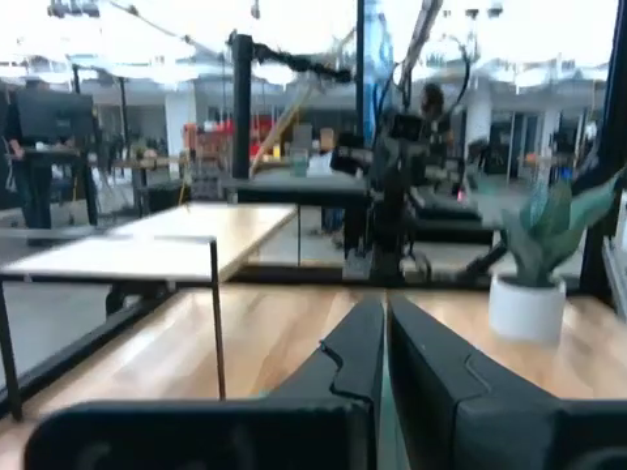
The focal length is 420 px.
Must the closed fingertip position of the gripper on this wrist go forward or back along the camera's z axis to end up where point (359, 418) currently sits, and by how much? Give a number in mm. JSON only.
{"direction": "back", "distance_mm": 73}

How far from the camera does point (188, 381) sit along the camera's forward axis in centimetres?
39.2

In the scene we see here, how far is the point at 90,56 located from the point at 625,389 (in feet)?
14.472

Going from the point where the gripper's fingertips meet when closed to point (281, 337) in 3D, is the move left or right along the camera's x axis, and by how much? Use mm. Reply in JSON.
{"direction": "left", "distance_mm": 52}

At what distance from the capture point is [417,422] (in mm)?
74

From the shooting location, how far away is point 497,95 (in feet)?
10.375

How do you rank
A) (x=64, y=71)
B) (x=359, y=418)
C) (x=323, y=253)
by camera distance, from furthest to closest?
(x=64, y=71)
(x=323, y=253)
(x=359, y=418)

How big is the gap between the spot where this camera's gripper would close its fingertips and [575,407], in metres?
0.075

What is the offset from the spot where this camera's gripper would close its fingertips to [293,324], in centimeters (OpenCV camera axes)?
(-4.1, 8.1, 37.4)

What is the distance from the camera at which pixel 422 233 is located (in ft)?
2.386

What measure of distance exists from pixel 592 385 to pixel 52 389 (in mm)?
482

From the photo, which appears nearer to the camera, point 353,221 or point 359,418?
point 359,418

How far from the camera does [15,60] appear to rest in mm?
3798

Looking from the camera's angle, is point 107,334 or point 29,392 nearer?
point 29,392

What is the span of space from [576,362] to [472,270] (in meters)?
0.241

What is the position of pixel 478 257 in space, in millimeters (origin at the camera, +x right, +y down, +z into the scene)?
(259, 36, 644)

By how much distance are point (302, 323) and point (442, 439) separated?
42.8 centimetres

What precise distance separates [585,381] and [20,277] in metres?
0.499

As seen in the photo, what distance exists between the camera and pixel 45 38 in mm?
3769

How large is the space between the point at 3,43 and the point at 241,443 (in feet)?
15.788

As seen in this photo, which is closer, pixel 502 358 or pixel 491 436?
pixel 491 436

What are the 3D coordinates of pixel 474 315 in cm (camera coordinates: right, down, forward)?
(19.0, 9.5, 48.4)

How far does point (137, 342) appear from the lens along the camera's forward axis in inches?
18.15

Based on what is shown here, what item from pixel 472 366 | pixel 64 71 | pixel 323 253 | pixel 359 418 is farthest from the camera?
pixel 64 71

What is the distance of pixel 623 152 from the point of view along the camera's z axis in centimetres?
59.5

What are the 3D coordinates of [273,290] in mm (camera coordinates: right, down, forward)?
(-52, 74, 573)

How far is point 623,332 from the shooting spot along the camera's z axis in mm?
443
